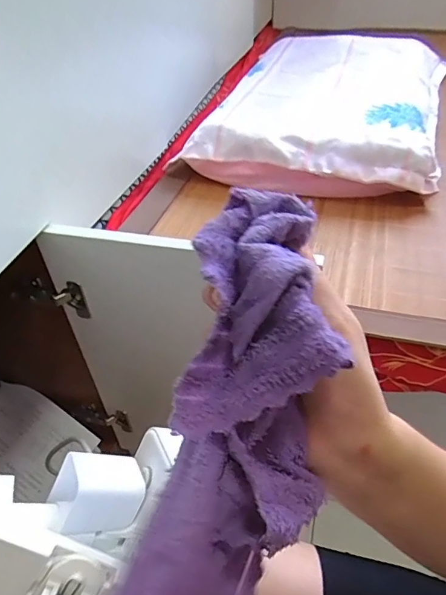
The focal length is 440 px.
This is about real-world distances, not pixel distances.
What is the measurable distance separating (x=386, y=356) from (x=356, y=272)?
0.130 m

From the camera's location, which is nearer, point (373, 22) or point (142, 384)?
point (142, 384)

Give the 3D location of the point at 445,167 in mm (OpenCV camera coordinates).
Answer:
(396, -230, 791)

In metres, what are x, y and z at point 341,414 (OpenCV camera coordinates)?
(0.055, 0.055, 0.201)

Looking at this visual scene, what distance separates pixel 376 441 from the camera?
0.203m

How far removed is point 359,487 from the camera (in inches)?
8.54

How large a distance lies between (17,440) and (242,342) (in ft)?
2.275

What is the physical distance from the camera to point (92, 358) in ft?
2.128

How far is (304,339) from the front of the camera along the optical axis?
17.9 centimetres

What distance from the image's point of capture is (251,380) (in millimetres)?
190

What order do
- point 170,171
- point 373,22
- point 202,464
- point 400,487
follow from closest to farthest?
1. point 202,464
2. point 400,487
3. point 170,171
4. point 373,22

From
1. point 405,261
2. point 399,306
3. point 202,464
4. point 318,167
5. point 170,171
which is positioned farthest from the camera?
point 170,171

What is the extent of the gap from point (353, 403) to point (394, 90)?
2.926 ft

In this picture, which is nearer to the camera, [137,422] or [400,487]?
[400,487]

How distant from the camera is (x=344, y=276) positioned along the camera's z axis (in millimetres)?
589

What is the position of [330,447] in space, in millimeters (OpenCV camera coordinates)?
(52, 73, 208)

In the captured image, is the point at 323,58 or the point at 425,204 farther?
the point at 323,58

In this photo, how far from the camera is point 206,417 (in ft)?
0.625

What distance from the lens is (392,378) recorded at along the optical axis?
1.722ft

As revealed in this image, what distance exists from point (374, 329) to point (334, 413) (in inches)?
12.84

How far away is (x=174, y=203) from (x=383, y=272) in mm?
344

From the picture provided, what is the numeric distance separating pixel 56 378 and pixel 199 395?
0.607 meters

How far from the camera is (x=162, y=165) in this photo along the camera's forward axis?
2.641 feet
